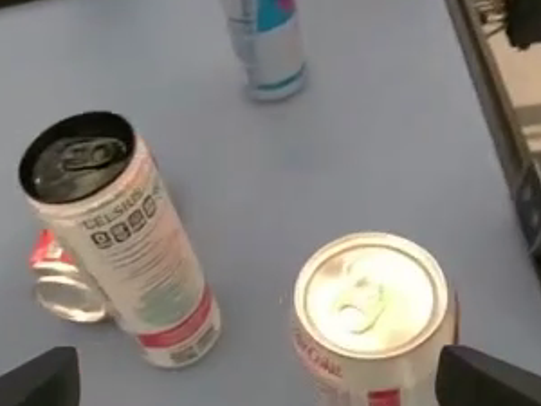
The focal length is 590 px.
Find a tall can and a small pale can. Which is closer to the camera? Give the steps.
Tall can: pixel (280, 76), depth ≈ 46.3 cm
Small pale can: pixel (67, 293), depth ≈ 35.4 cm
Comparison: 35.4 < 46.3
Closer: small pale can
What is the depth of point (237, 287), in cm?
37.9
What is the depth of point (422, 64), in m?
0.458
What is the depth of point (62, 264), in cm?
33.8
